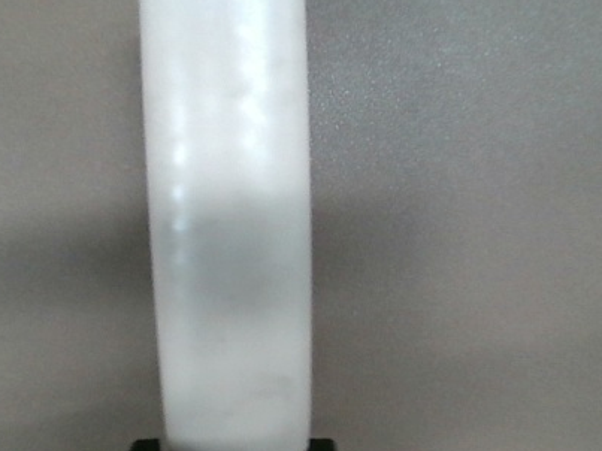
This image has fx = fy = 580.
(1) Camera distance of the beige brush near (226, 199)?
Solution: ~4.9 in
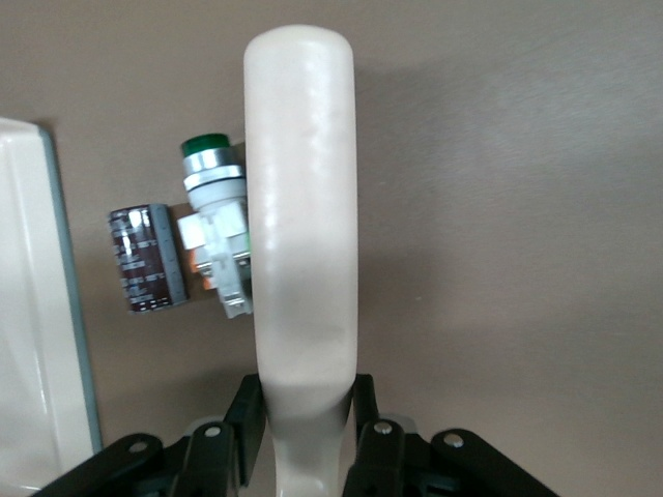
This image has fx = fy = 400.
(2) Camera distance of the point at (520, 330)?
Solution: ~7.2 in
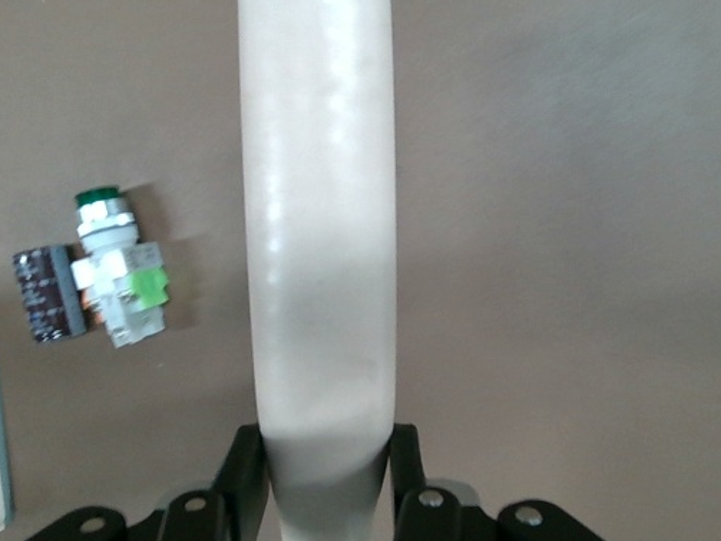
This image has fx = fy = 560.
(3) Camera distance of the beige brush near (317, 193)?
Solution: ~5.0 in
